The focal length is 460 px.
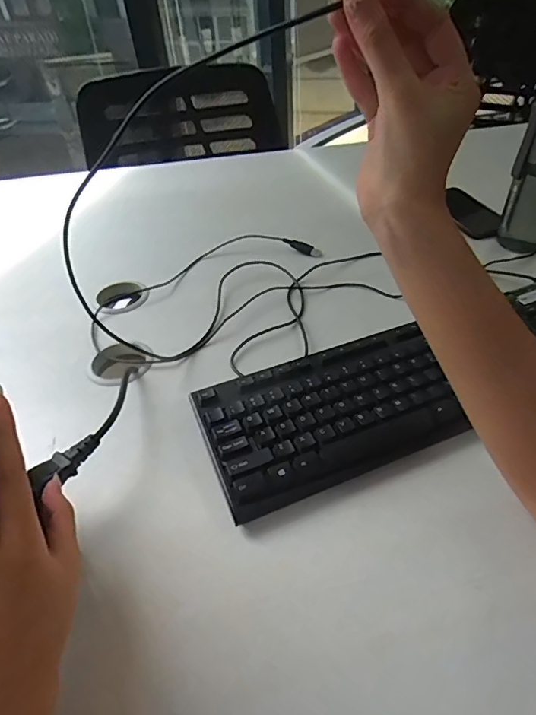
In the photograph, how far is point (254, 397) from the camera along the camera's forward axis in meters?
0.420

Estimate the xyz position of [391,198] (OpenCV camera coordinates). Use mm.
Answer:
(70, -89, 256)

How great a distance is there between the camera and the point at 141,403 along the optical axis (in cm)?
46.3

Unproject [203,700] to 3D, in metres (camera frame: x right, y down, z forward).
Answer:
(-0.038, 0.206, 0.279)

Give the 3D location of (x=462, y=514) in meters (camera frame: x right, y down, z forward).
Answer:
(0.153, 0.123, 0.350)

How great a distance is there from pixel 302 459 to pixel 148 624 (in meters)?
0.157

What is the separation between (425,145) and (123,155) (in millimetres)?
1057

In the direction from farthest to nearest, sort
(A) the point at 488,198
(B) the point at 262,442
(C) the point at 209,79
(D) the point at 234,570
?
(C) the point at 209,79
(A) the point at 488,198
(B) the point at 262,442
(D) the point at 234,570

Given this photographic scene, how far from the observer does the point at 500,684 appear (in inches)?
10.92

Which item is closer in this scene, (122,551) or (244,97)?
(122,551)

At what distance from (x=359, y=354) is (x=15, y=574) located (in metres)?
0.322

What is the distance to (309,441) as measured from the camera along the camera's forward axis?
1.259ft

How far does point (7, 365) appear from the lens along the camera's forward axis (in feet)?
1.729

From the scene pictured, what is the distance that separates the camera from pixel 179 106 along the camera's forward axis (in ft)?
3.517

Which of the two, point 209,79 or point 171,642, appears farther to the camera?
point 209,79

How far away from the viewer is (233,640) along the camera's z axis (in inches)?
11.95

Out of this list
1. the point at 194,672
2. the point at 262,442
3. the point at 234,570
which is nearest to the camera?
the point at 194,672

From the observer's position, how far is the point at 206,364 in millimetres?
495

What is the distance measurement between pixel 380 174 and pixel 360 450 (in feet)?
0.721

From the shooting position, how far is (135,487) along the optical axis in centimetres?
39.5

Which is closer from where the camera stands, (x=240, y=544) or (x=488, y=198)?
(x=240, y=544)

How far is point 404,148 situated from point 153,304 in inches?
16.07

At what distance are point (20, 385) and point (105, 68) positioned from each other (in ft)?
6.611
